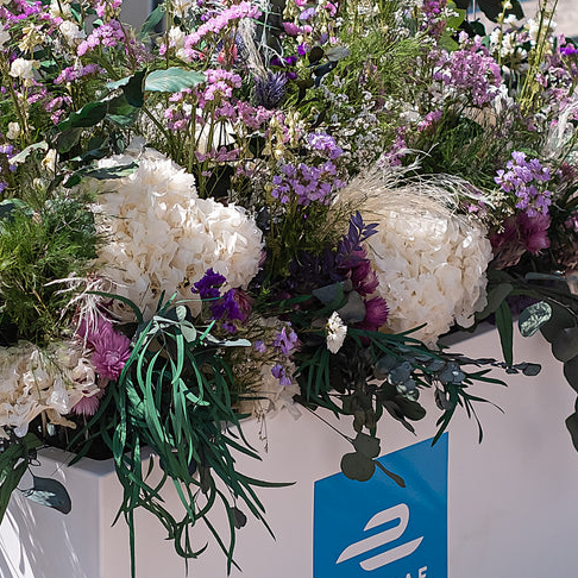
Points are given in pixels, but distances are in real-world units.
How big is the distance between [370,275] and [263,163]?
23cm

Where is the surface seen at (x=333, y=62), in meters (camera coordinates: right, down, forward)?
(0.07, -0.36, 5.46)

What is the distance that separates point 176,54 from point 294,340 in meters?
0.66

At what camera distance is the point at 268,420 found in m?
5.12

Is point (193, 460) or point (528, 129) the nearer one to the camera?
point (193, 460)

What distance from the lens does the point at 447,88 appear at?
5738mm

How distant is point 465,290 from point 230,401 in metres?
0.78

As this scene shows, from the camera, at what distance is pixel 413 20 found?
5.84 metres

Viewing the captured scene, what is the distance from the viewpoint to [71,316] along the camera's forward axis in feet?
15.5

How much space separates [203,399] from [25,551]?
0.48 meters

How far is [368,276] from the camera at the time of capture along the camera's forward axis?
5113 millimetres

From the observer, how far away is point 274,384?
4940 millimetres

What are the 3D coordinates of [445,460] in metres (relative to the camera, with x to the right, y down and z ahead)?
(0.26, 0.28, 5.69)

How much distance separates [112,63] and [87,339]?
0.67 meters

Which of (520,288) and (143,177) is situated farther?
(520,288)

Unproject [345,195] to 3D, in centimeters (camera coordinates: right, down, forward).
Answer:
(9, -14, 522)

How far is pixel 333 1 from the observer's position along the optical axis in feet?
18.7

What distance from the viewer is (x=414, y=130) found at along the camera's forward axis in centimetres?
561

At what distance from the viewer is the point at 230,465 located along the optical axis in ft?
15.4

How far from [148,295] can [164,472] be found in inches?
9.9

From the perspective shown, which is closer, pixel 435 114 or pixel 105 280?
pixel 105 280
